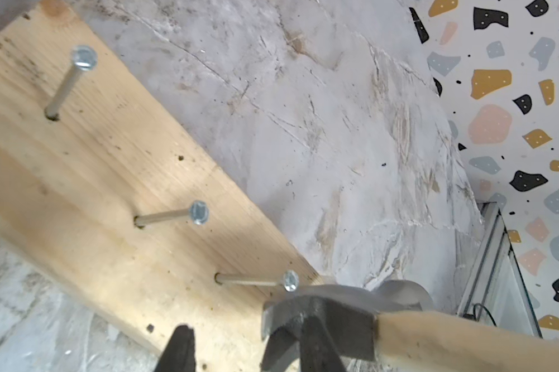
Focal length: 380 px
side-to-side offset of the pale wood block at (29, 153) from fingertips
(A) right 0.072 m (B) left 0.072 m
(B)
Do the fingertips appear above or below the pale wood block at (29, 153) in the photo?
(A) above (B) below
(B)
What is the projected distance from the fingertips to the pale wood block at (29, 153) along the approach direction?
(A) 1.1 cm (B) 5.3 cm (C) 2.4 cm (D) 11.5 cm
(B)
